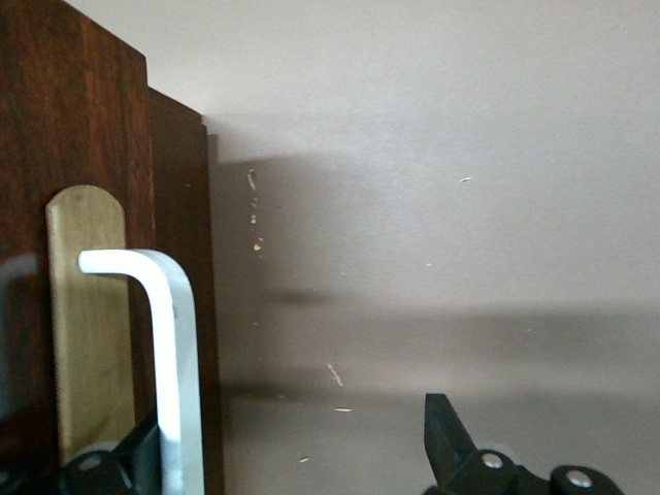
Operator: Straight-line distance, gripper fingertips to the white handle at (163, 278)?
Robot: ~3.1 inches
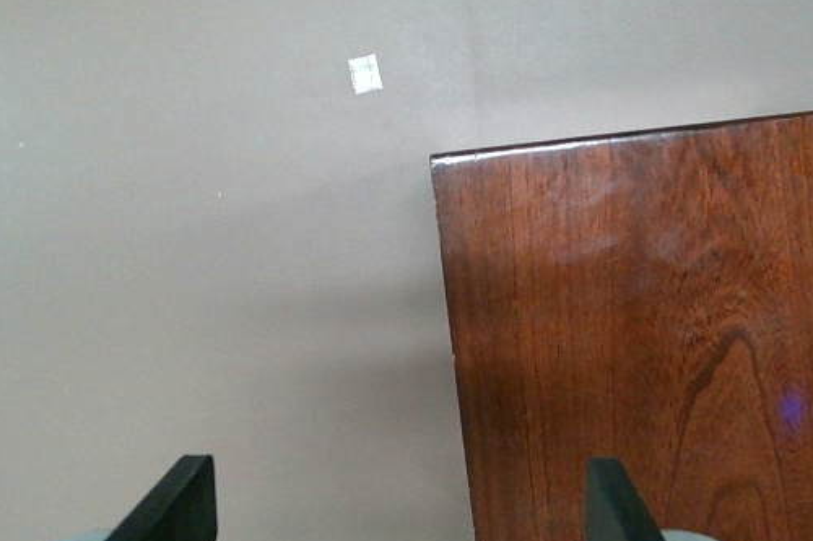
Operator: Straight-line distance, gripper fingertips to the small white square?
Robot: ~16.8 inches
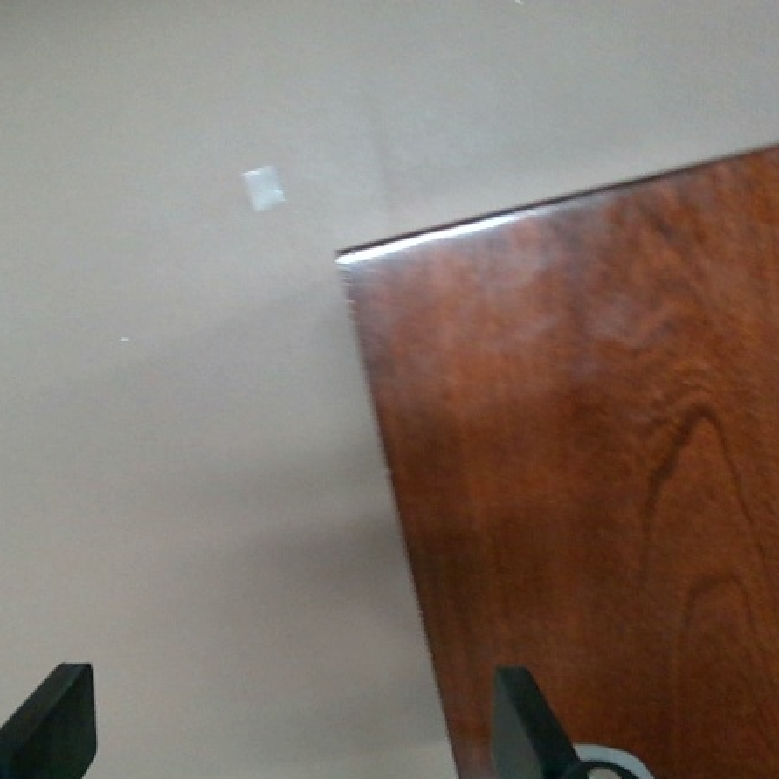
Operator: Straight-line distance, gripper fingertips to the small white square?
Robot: ~17.4 inches
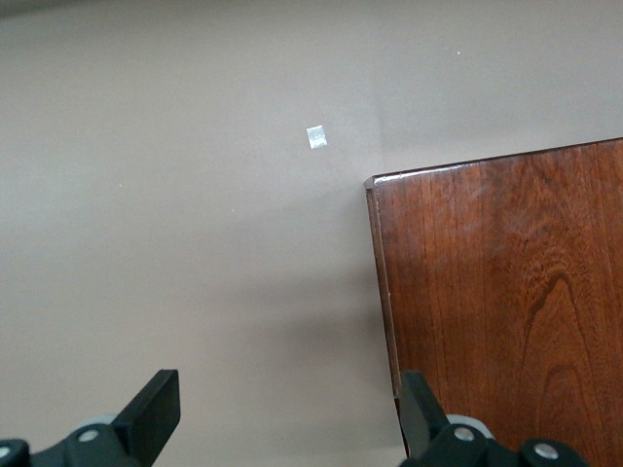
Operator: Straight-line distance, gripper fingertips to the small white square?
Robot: ~17.3 inches
